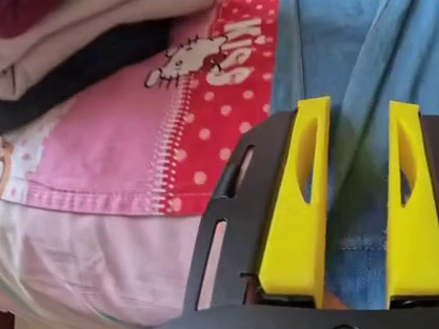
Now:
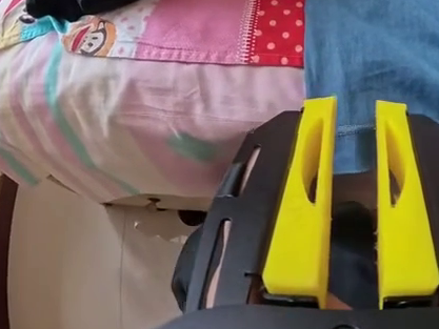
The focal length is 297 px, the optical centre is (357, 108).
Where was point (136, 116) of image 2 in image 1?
[45, 283]
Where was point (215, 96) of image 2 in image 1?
[127, 267]
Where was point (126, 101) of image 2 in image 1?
[28, 264]
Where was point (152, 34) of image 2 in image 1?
[46, 165]
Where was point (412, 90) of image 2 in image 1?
out of view
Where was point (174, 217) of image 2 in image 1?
out of view
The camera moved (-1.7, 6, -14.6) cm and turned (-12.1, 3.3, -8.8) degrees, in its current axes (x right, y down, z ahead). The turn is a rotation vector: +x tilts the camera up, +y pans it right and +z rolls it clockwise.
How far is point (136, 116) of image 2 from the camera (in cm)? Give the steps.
Match in image 1: (45, 283)
Lens distortion: too large to triangulate
Depth by eye: about 27.6 cm
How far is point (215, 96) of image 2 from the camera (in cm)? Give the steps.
Match in image 1: (127, 267)
Lens distortion: too large to triangulate
Depth by eye: about 29.2 cm
